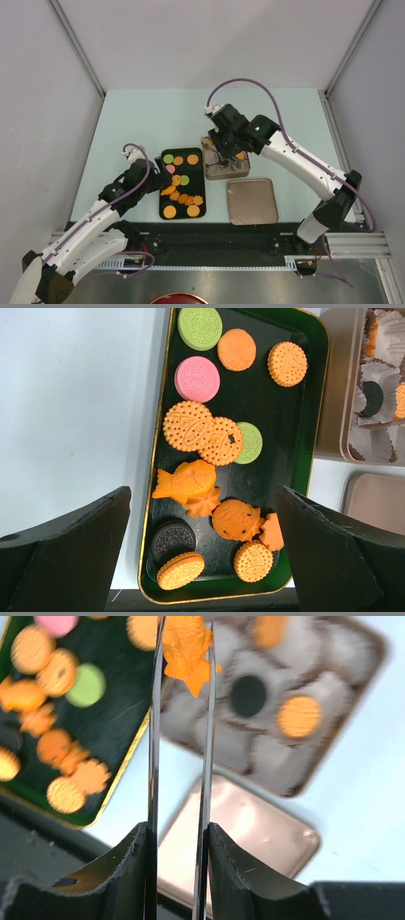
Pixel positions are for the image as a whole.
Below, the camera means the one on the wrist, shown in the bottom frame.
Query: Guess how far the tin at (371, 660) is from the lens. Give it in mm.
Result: Around 295 millimetres.
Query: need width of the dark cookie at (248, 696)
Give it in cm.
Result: Around 4.1 centimetres across.
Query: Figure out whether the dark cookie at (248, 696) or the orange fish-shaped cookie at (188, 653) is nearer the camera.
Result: It looks like the orange fish-shaped cookie is nearer.
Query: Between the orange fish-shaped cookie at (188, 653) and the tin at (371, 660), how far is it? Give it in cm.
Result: I get 22.1 centimetres.
